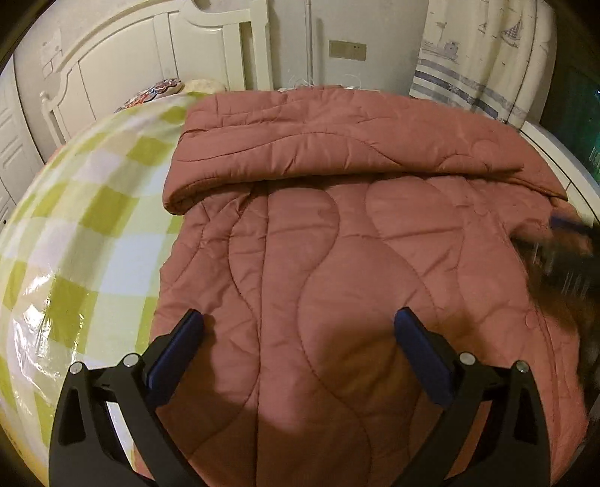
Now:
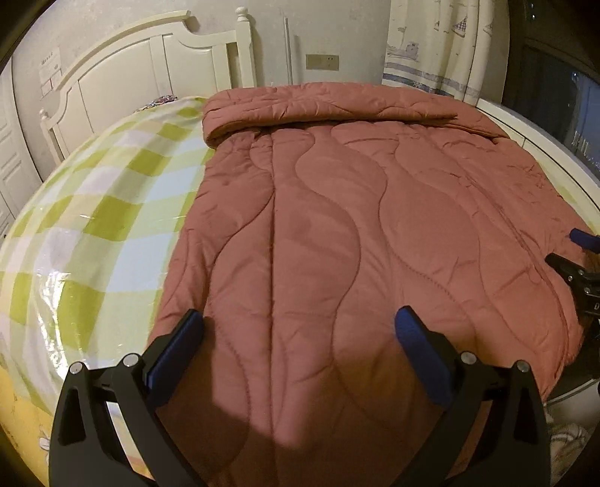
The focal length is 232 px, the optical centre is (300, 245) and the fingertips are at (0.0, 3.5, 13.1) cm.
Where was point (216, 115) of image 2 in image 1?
[188, 151]
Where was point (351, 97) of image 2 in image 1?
[400, 134]
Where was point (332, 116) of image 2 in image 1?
[371, 169]
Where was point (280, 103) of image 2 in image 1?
[287, 137]
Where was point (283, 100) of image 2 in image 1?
[293, 128]
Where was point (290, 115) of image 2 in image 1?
[302, 168]
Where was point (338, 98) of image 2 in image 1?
[382, 135]
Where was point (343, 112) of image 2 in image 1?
[389, 163]
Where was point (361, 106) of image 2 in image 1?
[415, 154]
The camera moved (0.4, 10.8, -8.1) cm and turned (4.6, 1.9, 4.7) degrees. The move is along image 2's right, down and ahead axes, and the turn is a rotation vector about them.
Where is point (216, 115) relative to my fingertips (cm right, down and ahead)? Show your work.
Same point in image 1: (188, 151)
Lens distortion: too large to triangulate
Depth ≈ 24.0 cm
Right of the camera ≈ -10.4 cm
Down from the camera ≈ -16.1 cm
From the fingertips = (right, down, depth) − fingertips = (-10.4, -16.1, 24.0) − (0.0, 3.5, 13.1) = (-10.4, -19.6, 10.9) cm
Between the fingers? no
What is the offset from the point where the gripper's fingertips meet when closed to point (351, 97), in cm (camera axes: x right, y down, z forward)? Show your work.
Same point in image 1: (400, 134)
Lens distortion: too large to triangulate
Depth ≈ 25.4 cm
Right of the camera ≈ 6.7 cm
Down from the camera ≈ -19.5 cm
From the fingertips = (right, down, depth) − fingertips = (6.7, -19.5, 25.4) − (0.0, 3.5, 13.1) = (6.7, -23.0, 12.3) cm
Between the fingers? no
